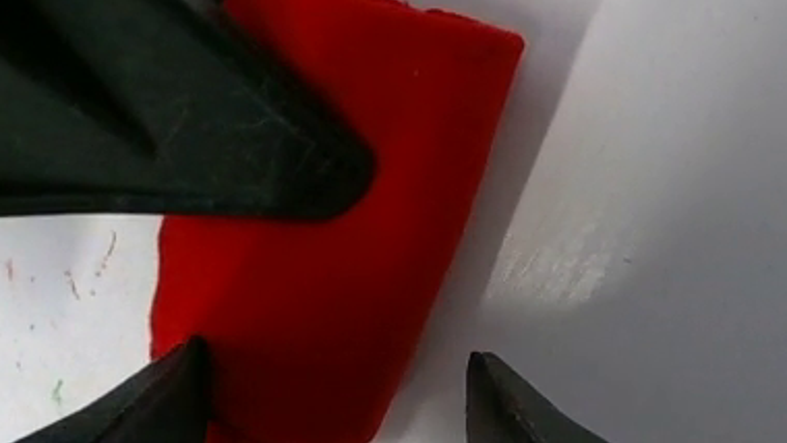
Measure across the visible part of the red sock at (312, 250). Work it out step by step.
Real size ≈ 4.5 cm
Opposite edges: (195, 217), (438, 286)
Apparent size = √((438 - 195)² + (286 - 217)²) = 253 px
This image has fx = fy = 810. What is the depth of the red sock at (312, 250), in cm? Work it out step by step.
Distance from the camera = focal length × real size / apparent size = 810 × 4.5 / 253 = 14.4 cm
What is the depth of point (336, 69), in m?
0.13
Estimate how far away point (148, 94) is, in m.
0.12
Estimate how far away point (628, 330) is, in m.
0.14
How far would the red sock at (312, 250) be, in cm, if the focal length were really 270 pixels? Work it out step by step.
Distance from the camera = focal length × real size / apparent size = 270 × 4.5 / 253 = 4.8 cm
